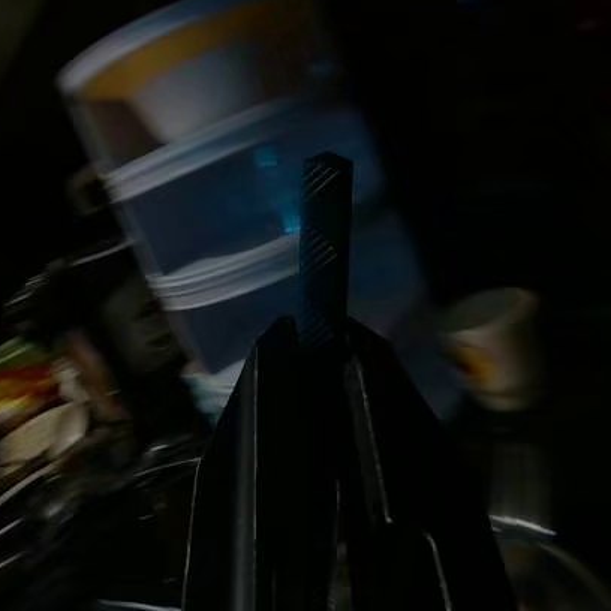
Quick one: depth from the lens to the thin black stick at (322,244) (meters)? 0.094 meters
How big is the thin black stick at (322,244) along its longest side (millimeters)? 31 millimeters
